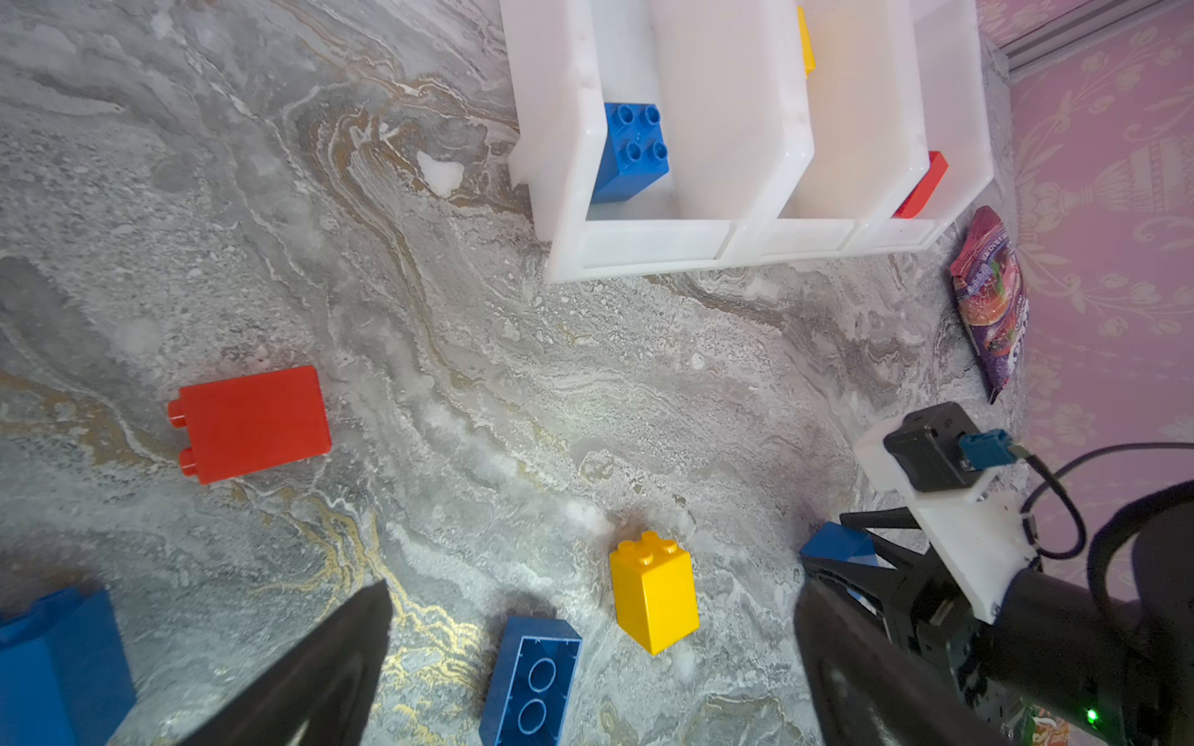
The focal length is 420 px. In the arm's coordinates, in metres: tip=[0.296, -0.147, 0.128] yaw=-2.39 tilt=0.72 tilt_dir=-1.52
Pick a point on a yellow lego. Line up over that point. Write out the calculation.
Yellow lego: at (648, 563)
Going straight down, the gripper lands at: (464, 497)
Gap right in the picture ≈ 0.086 m
Gap up in the picture ≈ -0.035 m
Picture right, in the arm's axes = (cos(yaw), sin(yaw)) = (cos(-2.39), sin(-2.39)) = (-0.731, -0.683)
Picture up, in the arm's axes = (-sin(yaw), cos(yaw)) = (0.683, -0.731)
Move = gap right × picture right + gap up × picture up = 0.086 × (-0.731, -0.683) + (-0.035) × (0.683, -0.731) = (-0.087, -0.033) m
Target = tip + move = (0.296, -0.147) + (-0.087, -0.033) = (0.209, -0.180) m
Length of the move = √((-0.087)² + (-0.033)²) = 0.093 m
Lined up before moving (within 0.02 m)? 0.093 ≥ 0.02, so no
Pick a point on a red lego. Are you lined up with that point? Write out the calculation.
Red lego: at (255, 421)
Going straight down, the gripper lands at: (464, 497)
Gap right in the picture ≈ -0.077 m
Gap up in the picture ≈ 0.036 m
Picture right, in the arm's axes = (cos(yaw), sin(yaw)) = (cos(-2.39), sin(-2.39)) = (-0.731, -0.683)
Picture up, in the arm's axes = (-sin(yaw), cos(yaw)) = (0.683, -0.731)
Move = gap right × picture right + gap up × picture up = -0.077 × (-0.731, -0.683) + 0.036 × (0.683, -0.731) = (0.081, 0.026) m
Target = tip + move = (0.296, -0.147) + (0.081, 0.026) = (0.377, -0.121) m
Length of the move = √(0.081² + 0.026²) = 0.085 m
Lined up (within 0.02 m)? 0.085 ≥ 0.02, so no
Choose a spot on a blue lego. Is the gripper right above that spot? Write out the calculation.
Blue lego: at (524, 713)
Going straight down, the gripper lands at: (464, 497)
Gap right in the picture ≈ 0.023 m
Gap up in the picture ≈ -0.087 m
Picture right, in the arm's axes = (cos(yaw), sin(yaw)) = (cos(-2.39), sin(-2.39)) = (-0.731, -0.683)
Picture up, in the arm's axes = (-sin(yaw), cos(yaw)) = (0.683, -0.731)
Move = gap right × picture right + gap up × picture up = 0.023 × (-0.731, -0.683) + (-0.087) × (0.683, -0.731) = (-0.076, 0.048) m
Target = tip + move = (0.296, -0.147) + (-0.076, 0.048) = (0.220, -0.099) m
Length of the move = √((-0.076)² + 0.048²) = 0.090 m
Lined up (within 0.02 m)? 0.090 ≥ 0.02, so no
